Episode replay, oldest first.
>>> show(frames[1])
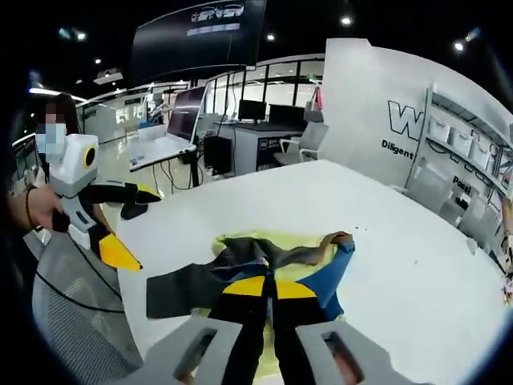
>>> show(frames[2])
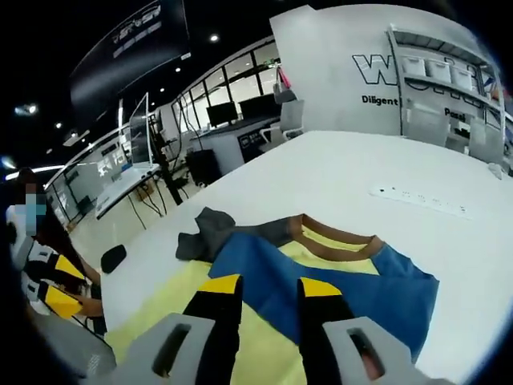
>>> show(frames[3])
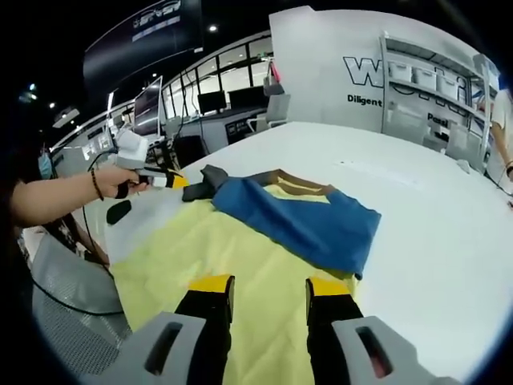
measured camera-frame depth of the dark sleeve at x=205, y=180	0.4 m
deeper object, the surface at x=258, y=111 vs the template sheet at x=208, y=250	the surface at x=258, y=111
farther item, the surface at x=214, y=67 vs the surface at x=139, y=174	the surface at x=214, y=67
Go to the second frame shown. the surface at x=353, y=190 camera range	0.3 m
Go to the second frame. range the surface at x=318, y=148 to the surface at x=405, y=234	0.5 m
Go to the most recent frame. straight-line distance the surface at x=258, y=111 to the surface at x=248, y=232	2.5 m
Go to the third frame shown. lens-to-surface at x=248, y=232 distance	0.3 m
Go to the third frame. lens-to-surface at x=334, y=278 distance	0.2 m
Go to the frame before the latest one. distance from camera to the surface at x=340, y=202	0.3 m
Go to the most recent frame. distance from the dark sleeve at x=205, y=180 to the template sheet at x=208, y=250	0.2 m
